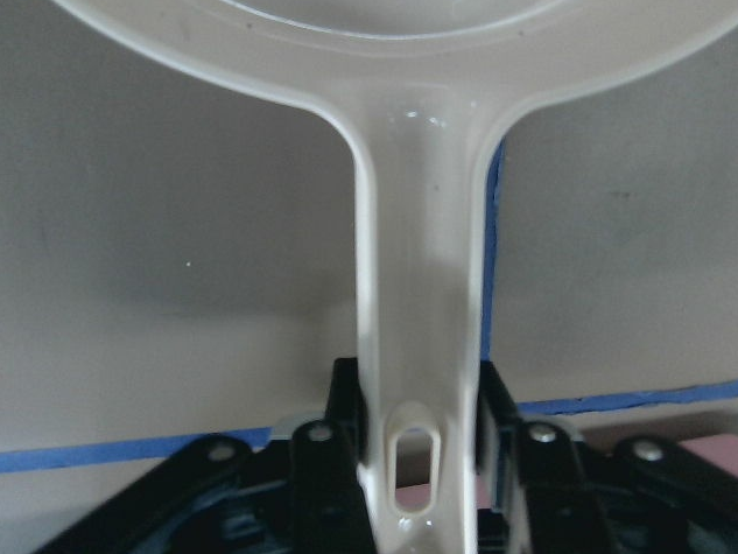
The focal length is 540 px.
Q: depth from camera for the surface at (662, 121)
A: 20.7 cm
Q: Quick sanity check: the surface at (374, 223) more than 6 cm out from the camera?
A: yes
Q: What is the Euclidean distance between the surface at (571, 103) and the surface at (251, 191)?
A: 12.2 cm
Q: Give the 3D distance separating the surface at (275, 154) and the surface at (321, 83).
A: 5.8 cm
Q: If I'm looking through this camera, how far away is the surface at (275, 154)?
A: 19.0 cm
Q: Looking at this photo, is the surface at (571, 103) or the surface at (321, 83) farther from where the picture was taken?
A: the surface at (571, 103)
